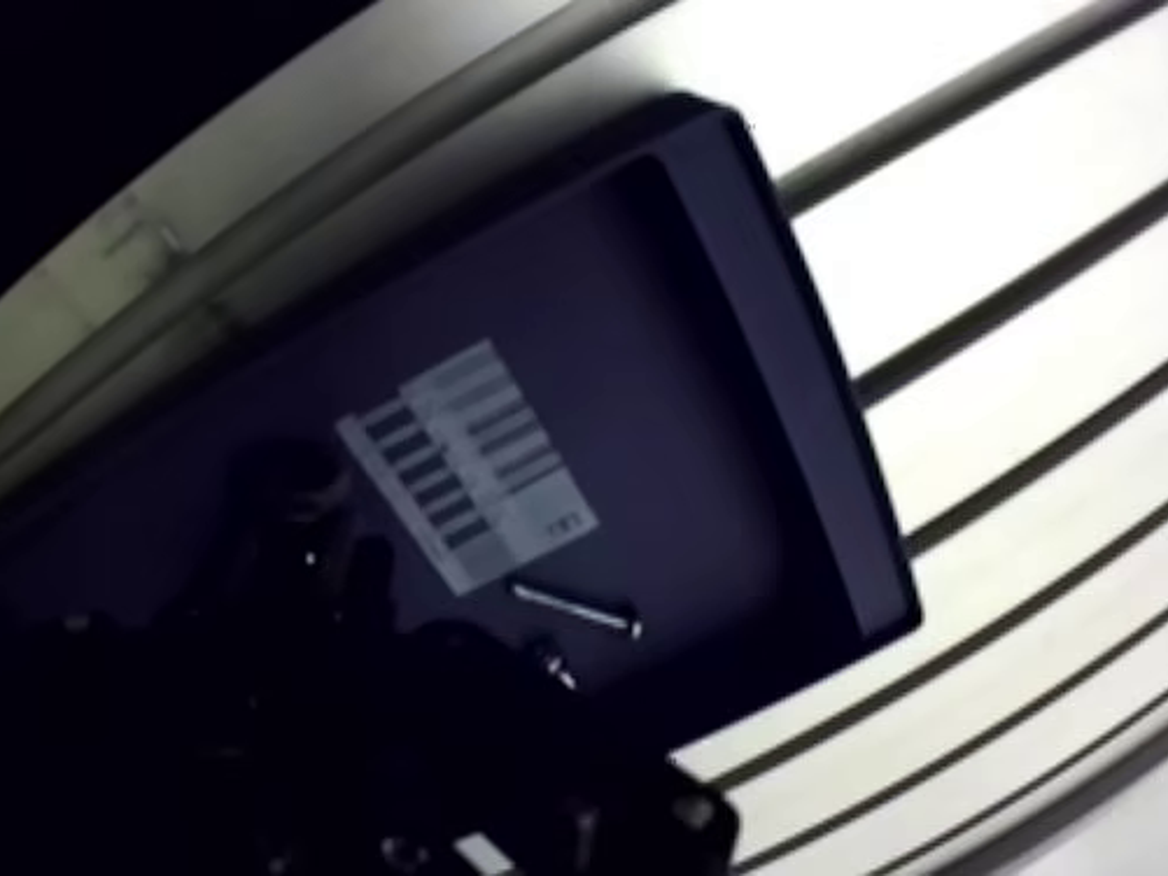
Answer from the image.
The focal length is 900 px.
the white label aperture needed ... 3.5 cm
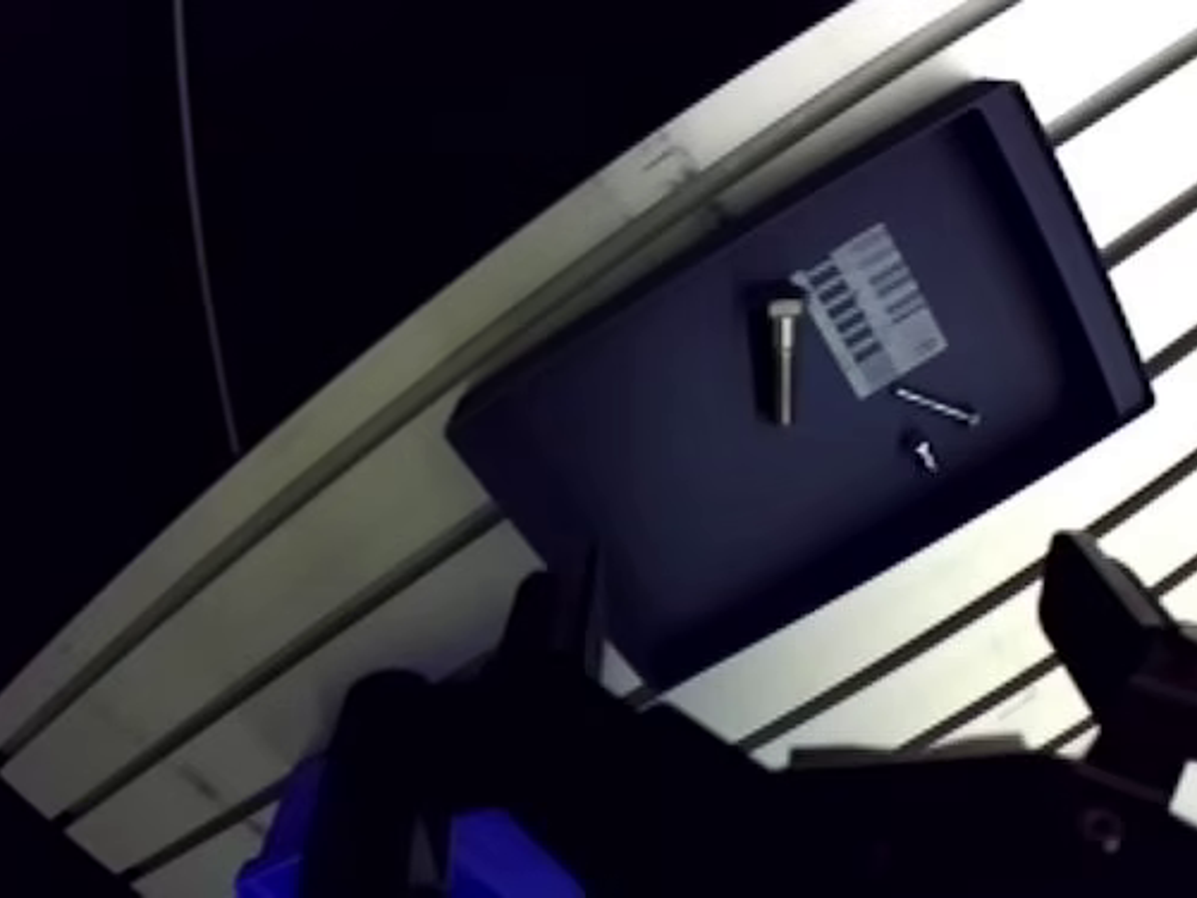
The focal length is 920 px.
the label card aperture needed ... 3.7 cm
